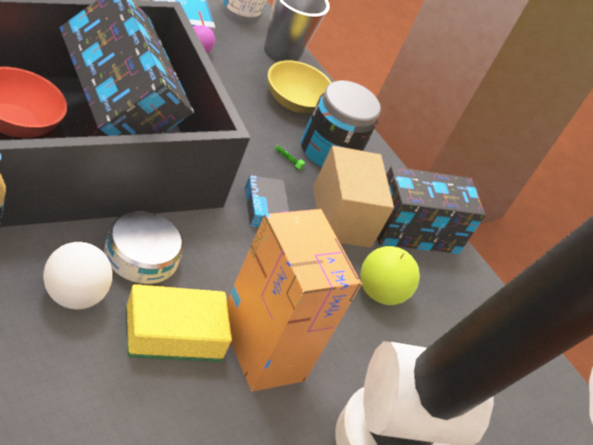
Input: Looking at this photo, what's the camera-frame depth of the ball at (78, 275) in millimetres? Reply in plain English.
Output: 912 mm or so.
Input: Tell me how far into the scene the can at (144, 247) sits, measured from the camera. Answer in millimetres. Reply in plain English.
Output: The depth is 1000 mm.
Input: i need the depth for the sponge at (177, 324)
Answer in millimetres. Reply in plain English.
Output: Roughly 937 mm.
